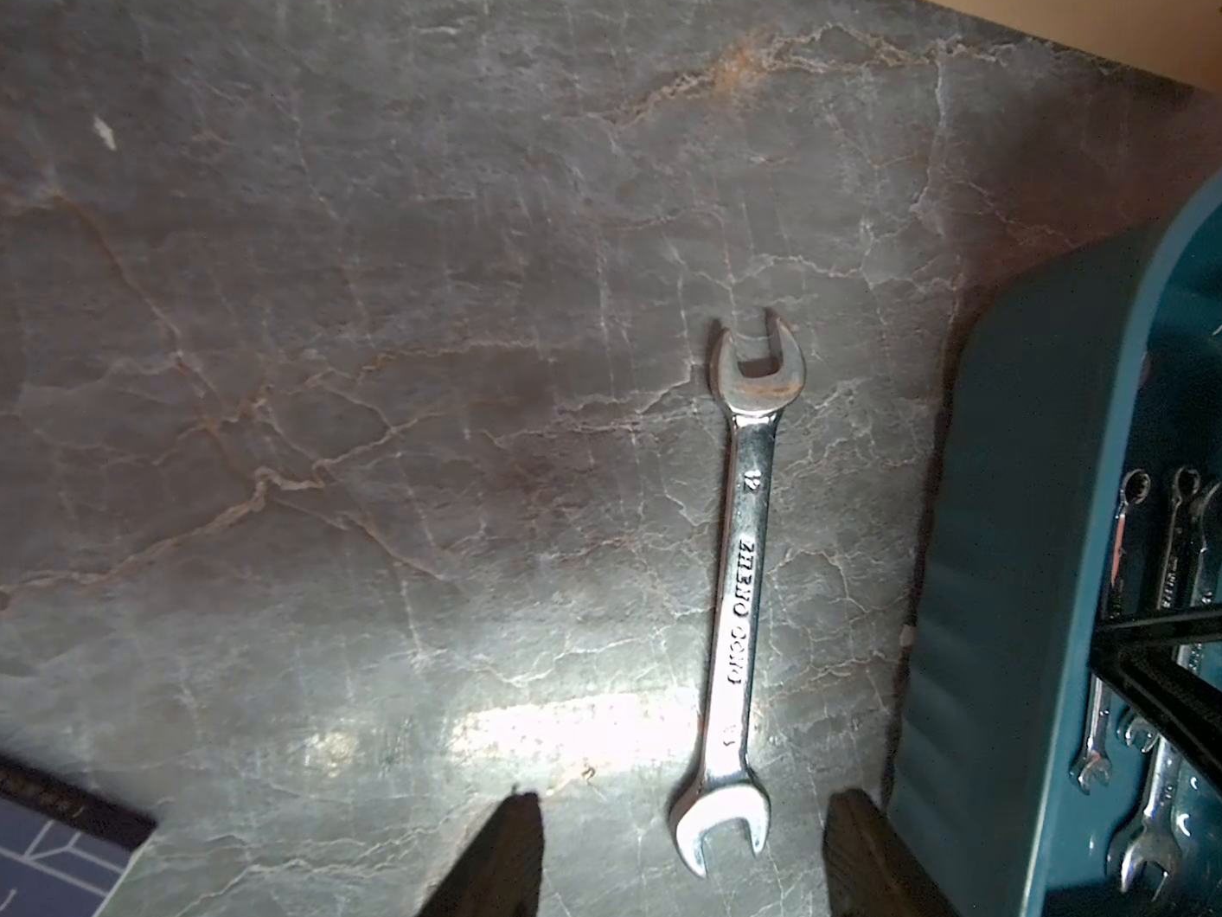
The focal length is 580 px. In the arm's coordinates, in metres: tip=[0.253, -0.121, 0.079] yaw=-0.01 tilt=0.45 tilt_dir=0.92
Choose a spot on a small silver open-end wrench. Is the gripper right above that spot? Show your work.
Small silver open-end wrench: at (1188, 477)
Going straight down, the gripper lands at: (615, 656)
Gap right in the image: about 0.205 m
Gap up in the image: about 0.040 m
Image right, in the arm's axes = (cos(yaw), sin(yaw)) = (cos(-0.01), sin(-0.01)) = (1.000, -0.010)
Image up, in the arm's axes = (-sin(yaw), cos(yaw)) = (0.010, 1.000)
Move = gap right * image right + gap up * image up = 0.205 * (1.000, -0.010) + 0.040 * (0.010, 1.000) = (0.205, 0.038) m
Target = tip + move = (0.253, -0.121) + (0.205, 0.038) = (0.458, -0.083) m
Distance to move = sqrt(0.205^2 + 0.038^2) = 0.208 m
Lined up (within 0.02 m)? 0.208 >= 0.02, so no
